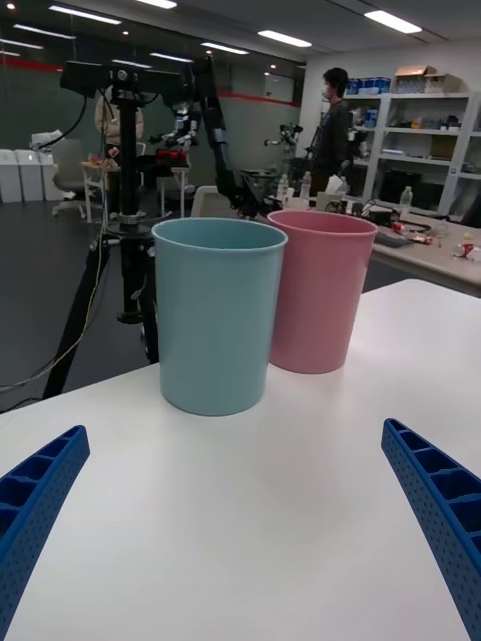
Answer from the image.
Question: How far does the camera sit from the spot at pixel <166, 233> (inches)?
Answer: about 19.8 inches

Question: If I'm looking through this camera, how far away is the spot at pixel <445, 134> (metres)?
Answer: about 6.256 metres

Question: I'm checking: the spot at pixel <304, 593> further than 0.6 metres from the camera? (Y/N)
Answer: N

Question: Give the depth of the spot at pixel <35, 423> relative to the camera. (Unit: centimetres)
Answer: about 47.6 centimetres

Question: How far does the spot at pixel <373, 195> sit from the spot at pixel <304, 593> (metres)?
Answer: about 8.007 metres

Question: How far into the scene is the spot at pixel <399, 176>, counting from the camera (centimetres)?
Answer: about 698.5 centimetres

